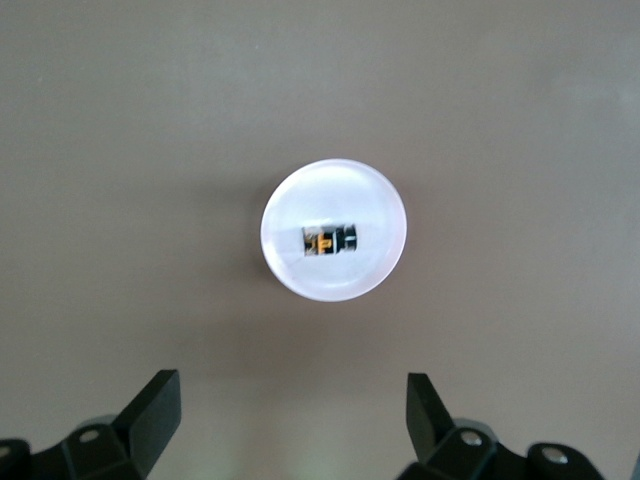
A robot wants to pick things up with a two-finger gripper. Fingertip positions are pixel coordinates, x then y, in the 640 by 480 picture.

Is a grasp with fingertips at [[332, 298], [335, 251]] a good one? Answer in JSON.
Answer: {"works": false, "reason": "finger_hits_object"}

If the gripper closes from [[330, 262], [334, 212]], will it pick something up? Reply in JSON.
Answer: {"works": true}

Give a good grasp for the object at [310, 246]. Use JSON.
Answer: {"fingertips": [[328, 220], [330, 256]]}

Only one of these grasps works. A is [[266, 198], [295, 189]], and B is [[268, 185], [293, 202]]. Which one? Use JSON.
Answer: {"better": "B", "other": "slips"}

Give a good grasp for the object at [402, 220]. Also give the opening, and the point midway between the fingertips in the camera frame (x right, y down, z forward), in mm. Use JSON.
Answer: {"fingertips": [[266, 177], [304, 199]], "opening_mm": 53, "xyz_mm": [-46, -66, 482]}

